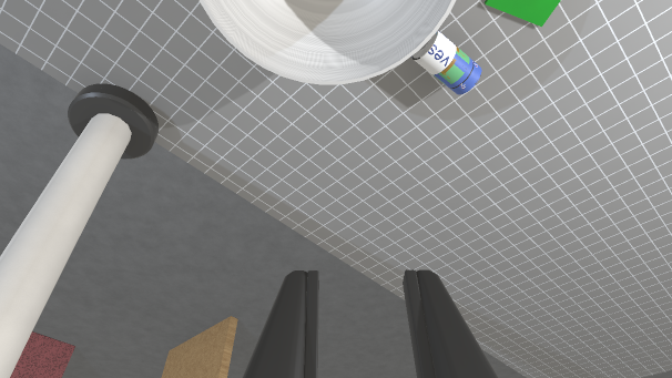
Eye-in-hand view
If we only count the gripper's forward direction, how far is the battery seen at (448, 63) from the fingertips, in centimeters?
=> approximately 31.8 cm
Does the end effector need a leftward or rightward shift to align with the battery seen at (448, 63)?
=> right
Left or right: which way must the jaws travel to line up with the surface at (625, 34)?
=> right
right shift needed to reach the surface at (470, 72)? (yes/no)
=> yes
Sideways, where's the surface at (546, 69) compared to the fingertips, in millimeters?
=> 211 mm to the right
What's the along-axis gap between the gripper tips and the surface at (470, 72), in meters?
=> approximately 0.321 m
